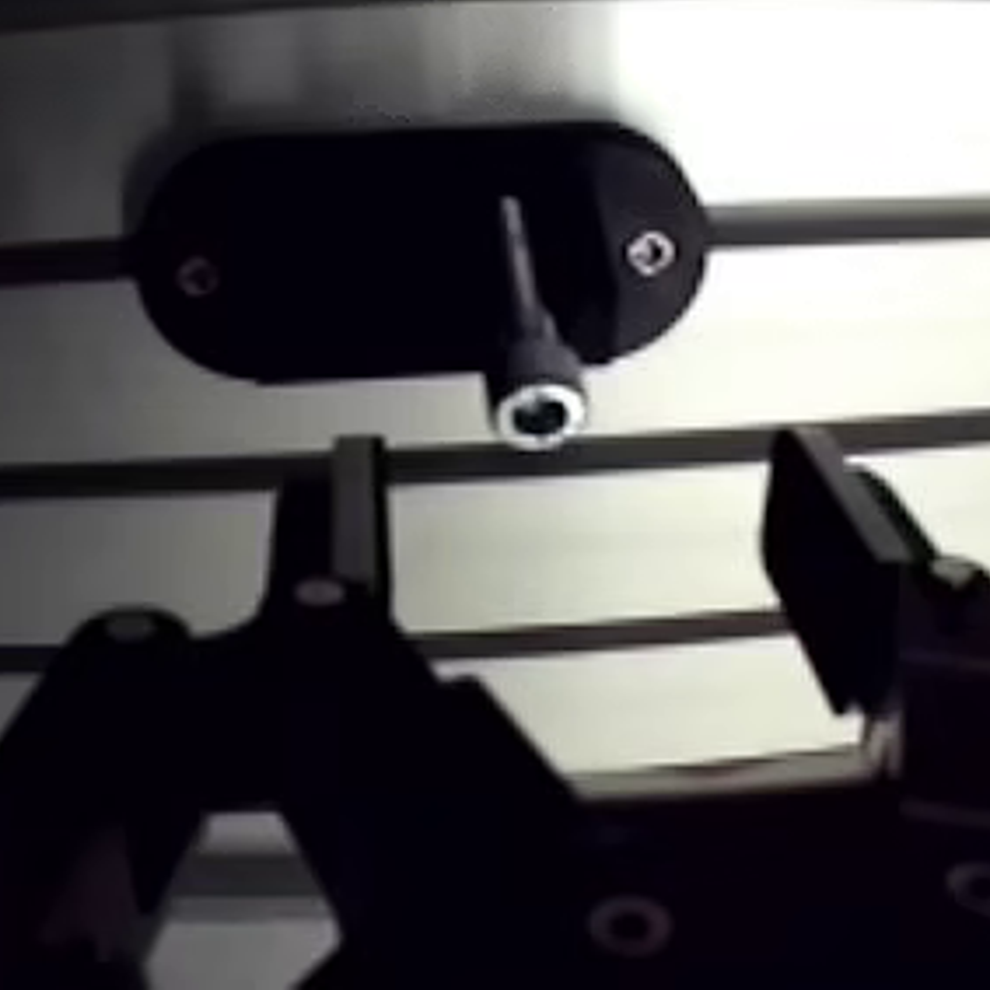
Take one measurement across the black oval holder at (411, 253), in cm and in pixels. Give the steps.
Real span ≈ 10.3 cm
Edges: (134, 285), (701, 285)
Span in pixels = 701 - 134 = 567 px
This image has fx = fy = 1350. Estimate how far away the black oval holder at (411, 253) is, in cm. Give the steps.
Distance from the camera = focal length * real span / span in pixels = 1350 * 10.3 / 567 = 24.5 cm
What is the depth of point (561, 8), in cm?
22.7
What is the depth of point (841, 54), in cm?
23.0
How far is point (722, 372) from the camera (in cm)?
26.2
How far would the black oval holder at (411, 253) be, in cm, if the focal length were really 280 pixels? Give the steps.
Distance from the camera = focal length * real span / span in pixels = 280 * 10.3 / 567 = 5.1 cm
